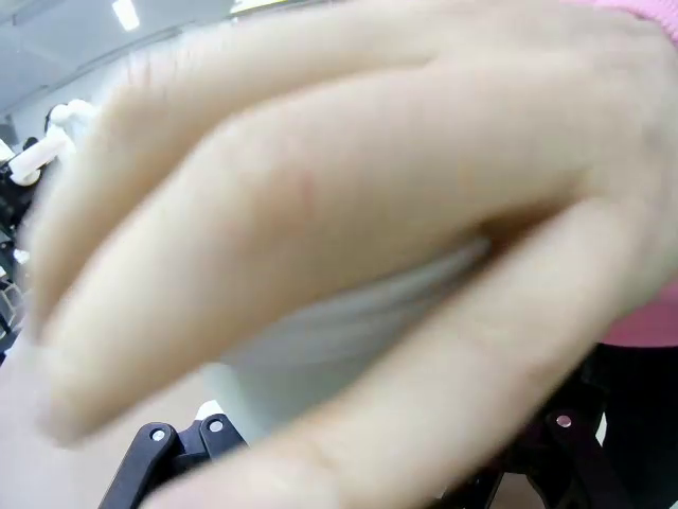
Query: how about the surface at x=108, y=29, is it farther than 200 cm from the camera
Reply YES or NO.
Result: YES
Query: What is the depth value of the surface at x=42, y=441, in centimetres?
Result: 28.7 cm
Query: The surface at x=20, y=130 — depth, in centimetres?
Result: 421.2 cm
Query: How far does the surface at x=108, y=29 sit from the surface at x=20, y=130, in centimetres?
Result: 237.9 cm
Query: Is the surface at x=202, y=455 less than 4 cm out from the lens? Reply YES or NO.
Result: NO
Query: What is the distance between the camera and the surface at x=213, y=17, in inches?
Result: 187.3 in
